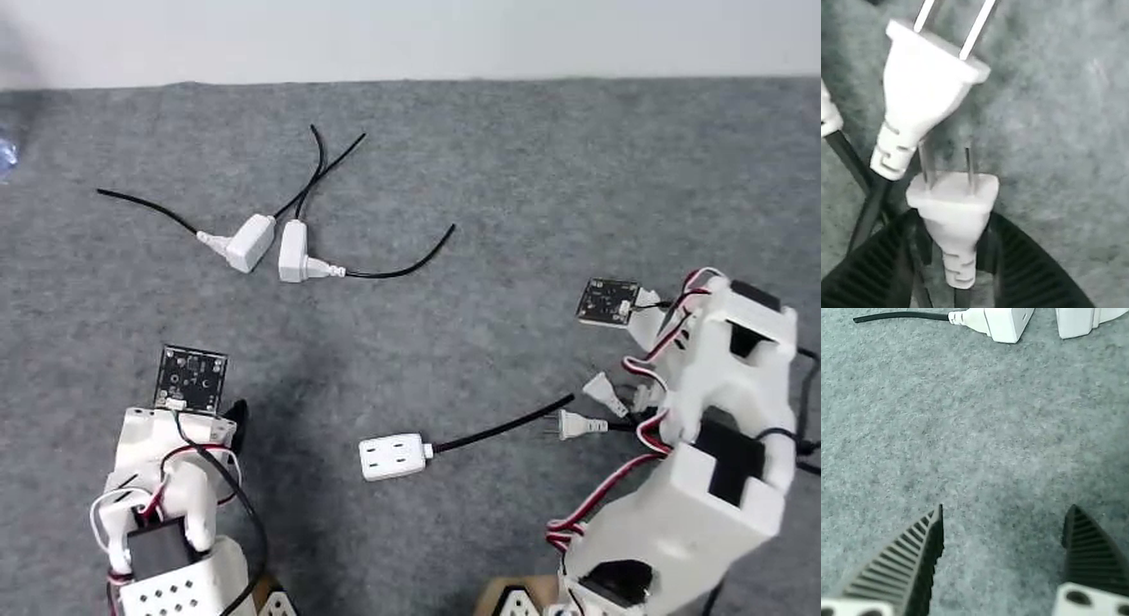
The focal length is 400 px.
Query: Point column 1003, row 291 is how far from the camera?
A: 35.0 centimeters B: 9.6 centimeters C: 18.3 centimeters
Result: B
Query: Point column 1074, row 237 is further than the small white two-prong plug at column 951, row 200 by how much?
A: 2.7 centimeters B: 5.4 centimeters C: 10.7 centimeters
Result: A
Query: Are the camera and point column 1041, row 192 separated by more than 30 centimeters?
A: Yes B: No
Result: B
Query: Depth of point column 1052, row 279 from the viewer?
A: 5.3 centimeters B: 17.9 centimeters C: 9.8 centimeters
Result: C
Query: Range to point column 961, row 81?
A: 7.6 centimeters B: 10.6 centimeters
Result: B
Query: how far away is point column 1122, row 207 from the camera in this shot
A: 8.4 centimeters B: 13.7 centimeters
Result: B
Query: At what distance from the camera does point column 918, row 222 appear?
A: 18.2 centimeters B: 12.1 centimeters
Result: B
